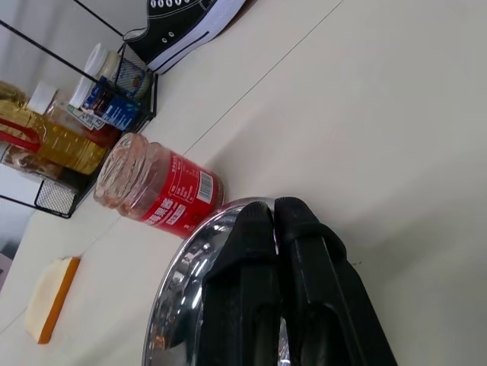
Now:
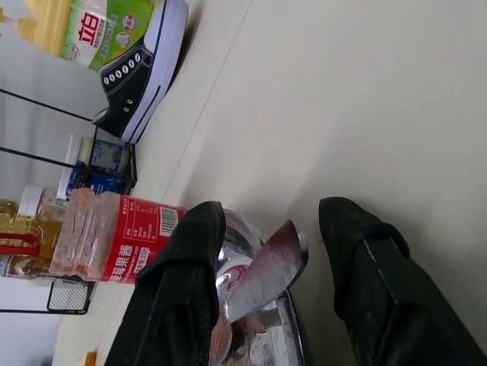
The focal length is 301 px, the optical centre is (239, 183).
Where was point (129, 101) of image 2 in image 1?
[170, 34]
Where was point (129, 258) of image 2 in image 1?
[167, 210]
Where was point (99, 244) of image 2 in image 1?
[147, 192]
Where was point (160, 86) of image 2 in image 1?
[208, 32]
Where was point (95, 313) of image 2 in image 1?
[81, 222]
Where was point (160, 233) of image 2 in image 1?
[197, 196]
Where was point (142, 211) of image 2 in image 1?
[187, 172]
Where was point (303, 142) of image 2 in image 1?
[359, 179]
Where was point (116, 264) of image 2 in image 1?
[155, 213]
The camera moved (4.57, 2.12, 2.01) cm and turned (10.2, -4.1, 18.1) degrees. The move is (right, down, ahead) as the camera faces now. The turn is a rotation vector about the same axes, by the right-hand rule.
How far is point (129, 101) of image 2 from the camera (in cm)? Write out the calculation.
Same point in image 1: (170, 34)
Lens distortion: small
Without the rotation = (170, 34) rotated by (-10.2, 4.1, -18.1) degrees = (164, 120)
Parallax in x = 164 - 129 = 35 px
Pixels from centre = 164 - 239 = -75 px
Depth = (focal length * move right - pixels from centre * move ahead) / parallax = (301 * 4.57 - (-75) * 2.01) / 35 = (1375.57 - (-150.75)) / 35 = 1526.32 / 35 = 43.6 cm
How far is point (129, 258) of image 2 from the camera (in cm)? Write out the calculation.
Same point in image 1: (167, 210)
Lens distortion: small
Without the rotation = (167, 210) rotated by (-10.2, 4.1, -18.1) degrees = (208, 282)
Parallax in x = 208 - 129 = 79 px
Pixels from centre = 208 - 239 = -31 px
Depth = (focal length * move right - pixels from centre * move ahead) / parallax = (301 * 4.57 - (-31) * 2.01) / 79 = (1375.57 - (-62.31)) / 79 = 1437.88 / 79 = 18.2 cm
